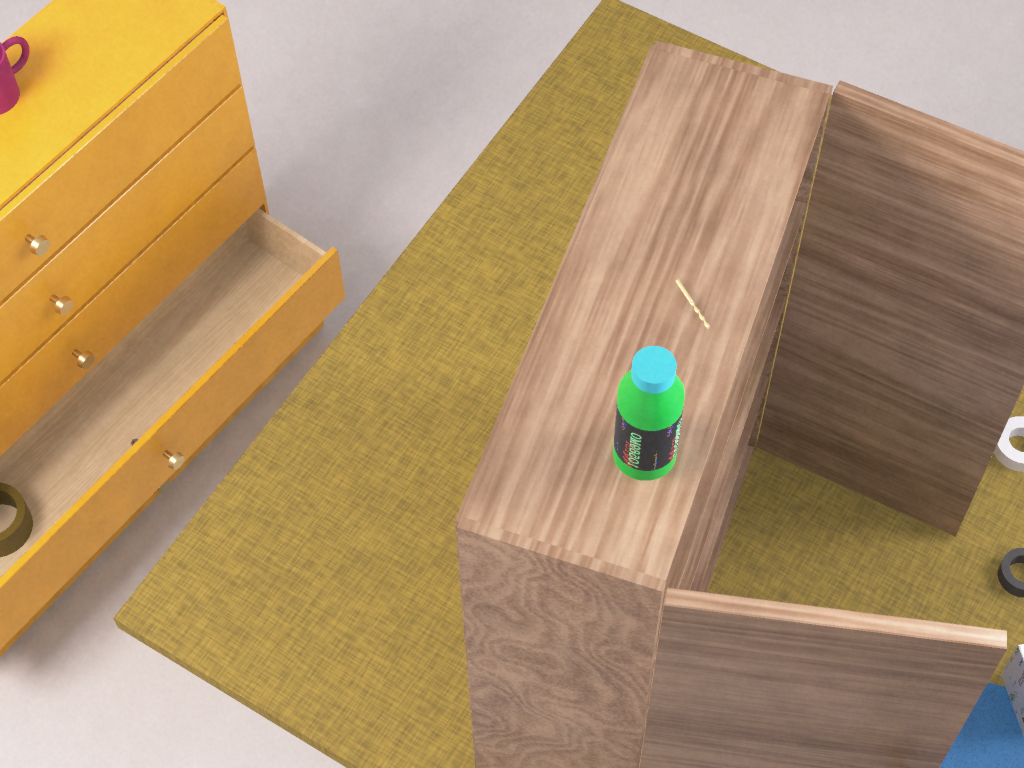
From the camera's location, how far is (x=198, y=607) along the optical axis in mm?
1928

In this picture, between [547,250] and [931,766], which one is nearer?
[931,766]

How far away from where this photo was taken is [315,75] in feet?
10.868

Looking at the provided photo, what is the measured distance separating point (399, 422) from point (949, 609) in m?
0.638

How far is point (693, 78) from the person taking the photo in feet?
4.943

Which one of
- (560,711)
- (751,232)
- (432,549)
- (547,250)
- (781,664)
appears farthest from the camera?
(547,250)

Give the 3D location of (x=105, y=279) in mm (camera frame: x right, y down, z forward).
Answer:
(-576, -148, 2550)

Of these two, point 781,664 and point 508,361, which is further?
point 508,361

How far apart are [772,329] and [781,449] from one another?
0.961 ft

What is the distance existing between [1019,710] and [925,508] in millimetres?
235

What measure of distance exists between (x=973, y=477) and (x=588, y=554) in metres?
0.708

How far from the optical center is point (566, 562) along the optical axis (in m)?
1.278

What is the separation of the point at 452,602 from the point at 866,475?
18.42 inches

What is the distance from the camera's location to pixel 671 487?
1307 millimetres

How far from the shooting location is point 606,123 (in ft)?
7.432

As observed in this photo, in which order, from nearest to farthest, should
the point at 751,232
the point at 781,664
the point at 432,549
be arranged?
the point at 781,664 → the point at 751,232 → the point at 432,549

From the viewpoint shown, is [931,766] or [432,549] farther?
[432,549]

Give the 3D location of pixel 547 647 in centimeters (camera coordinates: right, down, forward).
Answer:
(2.8, 20.8, 142.0)

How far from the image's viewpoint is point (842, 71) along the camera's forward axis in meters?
3.305

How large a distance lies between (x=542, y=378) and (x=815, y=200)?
0.400 meters

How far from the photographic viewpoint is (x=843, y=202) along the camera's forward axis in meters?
1.606

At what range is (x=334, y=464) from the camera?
2.016 m

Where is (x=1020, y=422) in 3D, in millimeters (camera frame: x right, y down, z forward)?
(569, 43, 2013)
